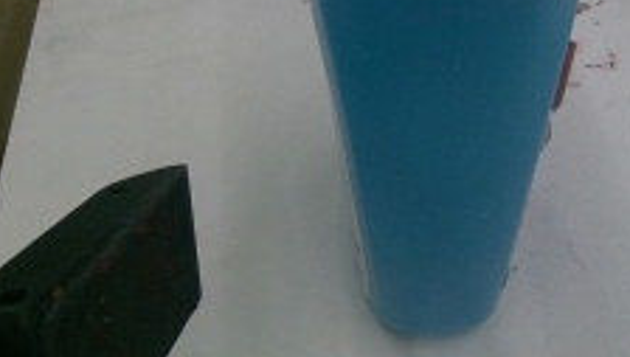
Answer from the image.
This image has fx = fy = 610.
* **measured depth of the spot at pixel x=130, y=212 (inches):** 3.2
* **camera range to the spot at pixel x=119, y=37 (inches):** 11.1
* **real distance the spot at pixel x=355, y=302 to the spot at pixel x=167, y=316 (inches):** 4.7
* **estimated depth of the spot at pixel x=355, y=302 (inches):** 7.9
